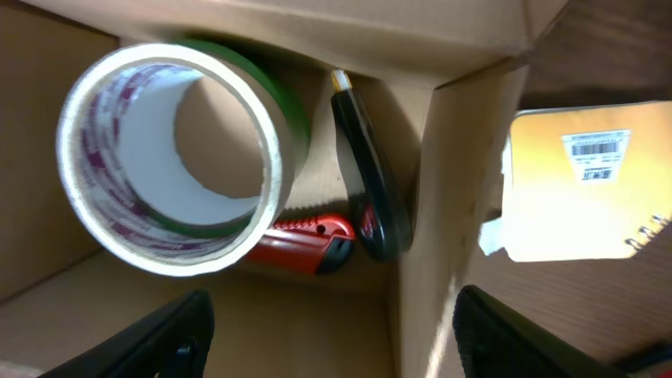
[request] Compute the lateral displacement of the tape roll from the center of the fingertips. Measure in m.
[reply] left by 0.094 m
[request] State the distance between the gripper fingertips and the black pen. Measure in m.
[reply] ~0.079 m
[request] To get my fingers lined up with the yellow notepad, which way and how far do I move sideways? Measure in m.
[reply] right by 0.128 m
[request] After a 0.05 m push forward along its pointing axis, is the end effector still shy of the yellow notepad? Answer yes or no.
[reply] yes
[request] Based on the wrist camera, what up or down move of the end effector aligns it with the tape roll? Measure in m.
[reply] up by 0.004 m
